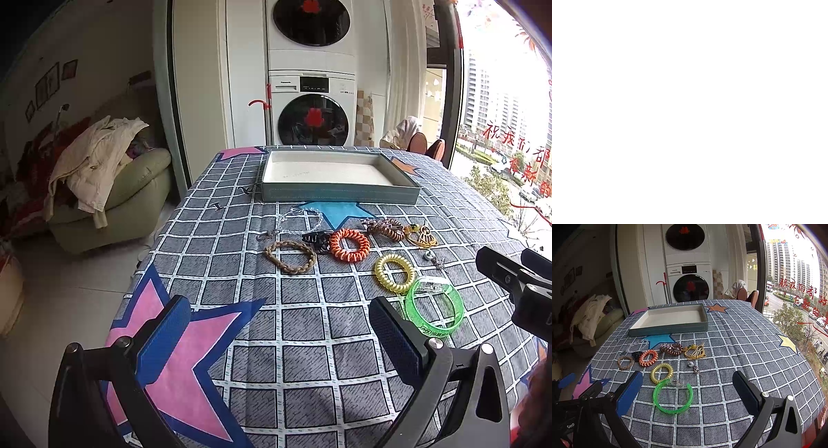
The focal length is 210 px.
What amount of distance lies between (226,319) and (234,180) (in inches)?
12.84

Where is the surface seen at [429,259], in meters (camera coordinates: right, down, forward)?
(0.204, 0.032, 0.232)

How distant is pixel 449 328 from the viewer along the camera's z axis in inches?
5.67

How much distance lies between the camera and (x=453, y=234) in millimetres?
271

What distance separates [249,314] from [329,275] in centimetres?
9.7

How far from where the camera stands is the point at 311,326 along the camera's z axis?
7.09 inches

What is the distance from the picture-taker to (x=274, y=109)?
4.082 feet

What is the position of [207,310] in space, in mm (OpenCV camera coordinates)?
(-72, 76, 199)

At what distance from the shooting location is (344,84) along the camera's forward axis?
112.7 cm

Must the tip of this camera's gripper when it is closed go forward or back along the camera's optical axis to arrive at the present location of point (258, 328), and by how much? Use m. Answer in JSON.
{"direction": "forward", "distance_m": 0.051}

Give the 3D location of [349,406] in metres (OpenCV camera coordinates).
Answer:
(0.053, 0.129, 0.116)

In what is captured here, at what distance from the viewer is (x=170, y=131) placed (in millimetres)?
1030

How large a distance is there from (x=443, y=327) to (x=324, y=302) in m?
0.14

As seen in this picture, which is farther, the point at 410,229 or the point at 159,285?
the point at 410,229

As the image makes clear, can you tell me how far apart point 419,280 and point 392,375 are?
4.37 inches

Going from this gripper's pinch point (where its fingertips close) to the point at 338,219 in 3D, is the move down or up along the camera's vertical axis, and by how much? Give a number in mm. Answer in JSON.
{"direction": "up", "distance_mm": 59}

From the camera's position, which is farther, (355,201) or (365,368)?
(355,201)

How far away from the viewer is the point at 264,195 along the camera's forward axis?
352 millimetres

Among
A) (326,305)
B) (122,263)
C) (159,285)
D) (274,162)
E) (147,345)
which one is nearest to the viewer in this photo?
(147,345)

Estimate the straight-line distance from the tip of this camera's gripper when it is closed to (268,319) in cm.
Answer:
7.4

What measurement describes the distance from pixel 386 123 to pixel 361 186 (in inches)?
50.77

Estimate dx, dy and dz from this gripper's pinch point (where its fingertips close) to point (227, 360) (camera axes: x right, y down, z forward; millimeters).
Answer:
(-43, 72, 25)

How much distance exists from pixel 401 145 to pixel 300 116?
2.239 feet

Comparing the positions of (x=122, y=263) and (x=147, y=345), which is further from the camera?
(x=122, y=263)

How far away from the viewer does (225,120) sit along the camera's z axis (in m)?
1.06

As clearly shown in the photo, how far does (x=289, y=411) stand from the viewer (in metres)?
0.12

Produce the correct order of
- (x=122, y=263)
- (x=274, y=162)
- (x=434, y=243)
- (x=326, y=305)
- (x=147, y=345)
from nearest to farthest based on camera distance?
(x=147, y=345), (x=326, y=305), (x=434, y=243), (x=274, y=162), (x=122, y=263)
